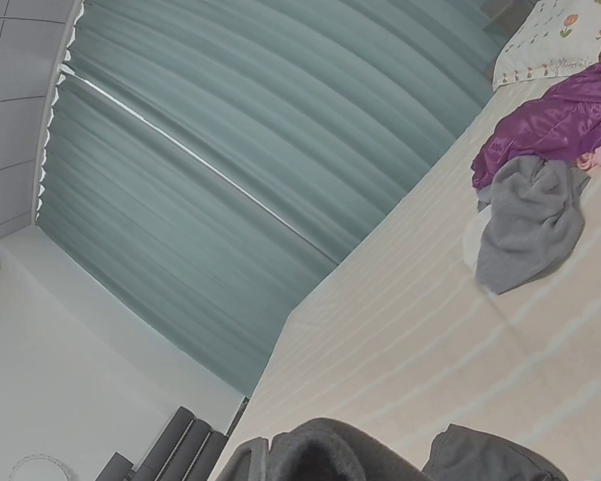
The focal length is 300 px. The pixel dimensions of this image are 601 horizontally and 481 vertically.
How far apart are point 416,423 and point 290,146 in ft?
5.01

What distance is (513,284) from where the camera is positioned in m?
0.37

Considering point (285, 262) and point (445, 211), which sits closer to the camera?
point (445, 211)

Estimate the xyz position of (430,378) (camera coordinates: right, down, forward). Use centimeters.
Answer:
(20.1, 20.0, 39.9)

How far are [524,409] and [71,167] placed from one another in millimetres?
2891

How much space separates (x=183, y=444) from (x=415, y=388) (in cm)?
226.6

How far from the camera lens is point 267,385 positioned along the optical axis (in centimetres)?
104.0

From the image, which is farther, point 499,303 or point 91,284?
point 91,284

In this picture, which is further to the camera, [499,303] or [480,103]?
[480,103]

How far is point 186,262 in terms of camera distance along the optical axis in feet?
6.88

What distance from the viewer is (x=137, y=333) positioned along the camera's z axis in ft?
7.54

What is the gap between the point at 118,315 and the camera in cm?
230.7

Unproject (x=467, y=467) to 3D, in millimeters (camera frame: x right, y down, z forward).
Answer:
(171, 209, 216)

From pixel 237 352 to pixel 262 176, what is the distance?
146.2cm

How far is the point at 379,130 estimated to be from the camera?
152.0cm

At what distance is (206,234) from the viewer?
77.77 inches

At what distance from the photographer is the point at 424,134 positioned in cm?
147.6

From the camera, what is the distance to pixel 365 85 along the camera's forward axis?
1456 millimetres

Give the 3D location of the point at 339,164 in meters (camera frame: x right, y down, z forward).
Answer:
(0.217, -0.416, 1.627)

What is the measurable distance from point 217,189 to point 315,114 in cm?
74.8

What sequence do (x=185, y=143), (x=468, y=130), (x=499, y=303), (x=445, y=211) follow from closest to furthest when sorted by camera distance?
(x=499, y=303), (x=445, y=211), (x=468, y=130), (x=185, y=143)

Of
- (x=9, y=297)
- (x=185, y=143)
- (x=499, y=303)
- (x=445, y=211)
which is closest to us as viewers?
(x=499, y=303)

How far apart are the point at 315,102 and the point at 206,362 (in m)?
2.25
